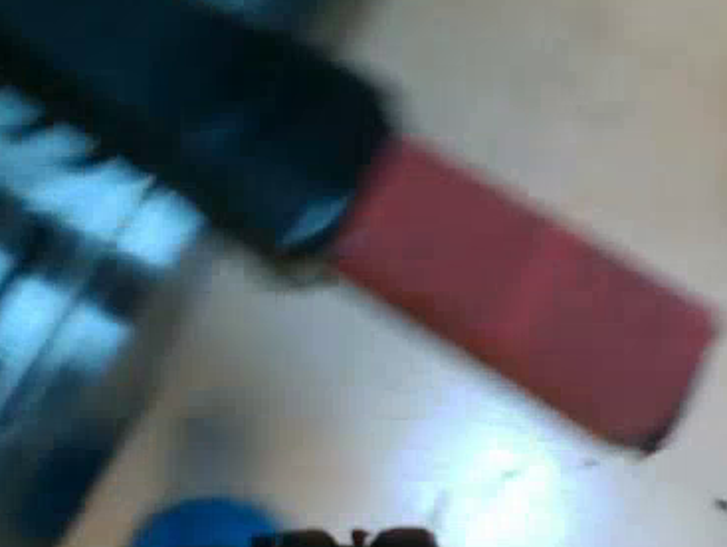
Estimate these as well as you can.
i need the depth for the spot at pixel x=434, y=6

around 362 mm

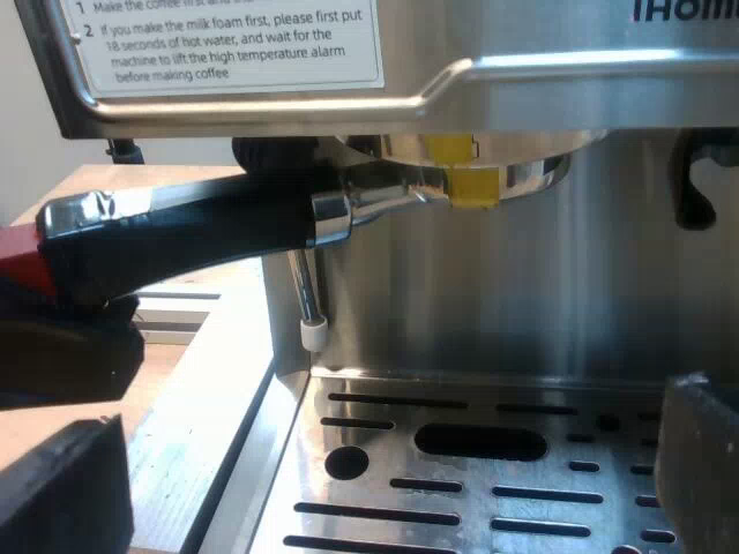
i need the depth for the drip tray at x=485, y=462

around 297 mm

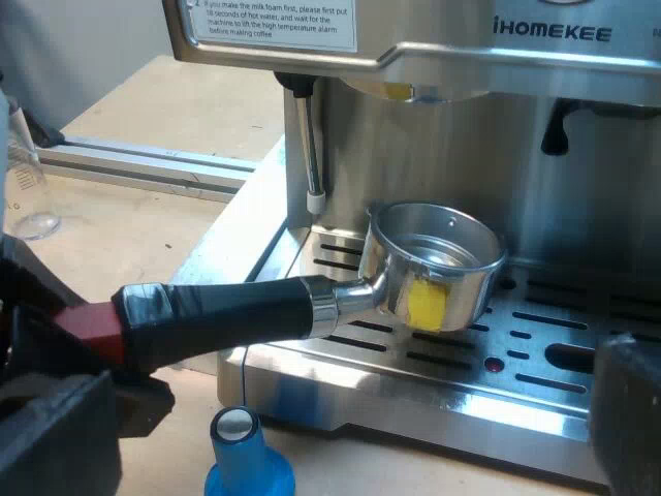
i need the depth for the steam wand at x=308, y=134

around 398 mm

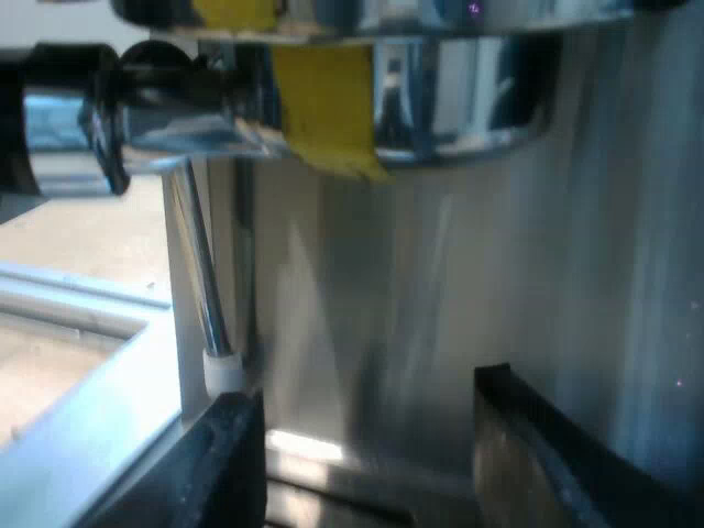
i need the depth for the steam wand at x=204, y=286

around 219 mm

